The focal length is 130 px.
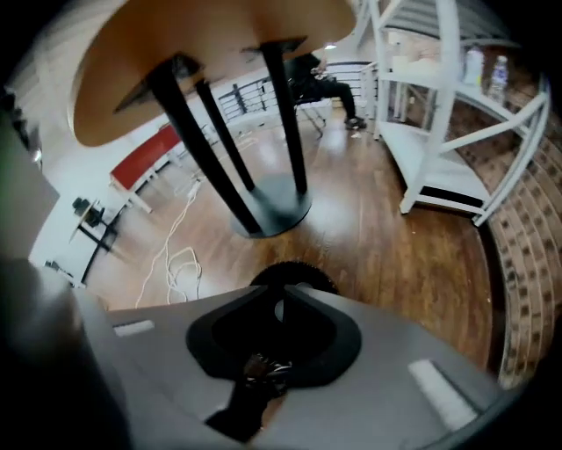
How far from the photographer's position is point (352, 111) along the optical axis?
44.84 inches

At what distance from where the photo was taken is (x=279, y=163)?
3.418ft

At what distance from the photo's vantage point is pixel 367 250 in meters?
0.466

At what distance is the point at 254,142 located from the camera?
5.278 ft

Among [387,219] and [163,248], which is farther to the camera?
[163,248]

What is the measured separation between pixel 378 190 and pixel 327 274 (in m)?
0.532

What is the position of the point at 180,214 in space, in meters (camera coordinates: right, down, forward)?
(-0.875, -0.075, 0.999)

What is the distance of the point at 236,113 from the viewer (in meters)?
3.682

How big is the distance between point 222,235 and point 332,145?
3.677ft

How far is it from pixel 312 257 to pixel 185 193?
1.406 metres

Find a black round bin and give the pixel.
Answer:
(294, 272)

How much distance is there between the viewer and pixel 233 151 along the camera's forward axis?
661mm

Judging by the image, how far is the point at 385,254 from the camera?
43.3cm

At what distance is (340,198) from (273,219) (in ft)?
1.209

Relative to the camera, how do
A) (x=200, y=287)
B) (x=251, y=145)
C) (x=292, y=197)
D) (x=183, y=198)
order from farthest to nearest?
(x=251, y=145)
(x=183, y=198)
(x=292, y=197)
(x=200, y=287)

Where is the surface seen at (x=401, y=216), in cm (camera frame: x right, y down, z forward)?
(56.2, -3.2, 49.0)

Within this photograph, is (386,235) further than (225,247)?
No

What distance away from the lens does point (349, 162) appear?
813 millimetres
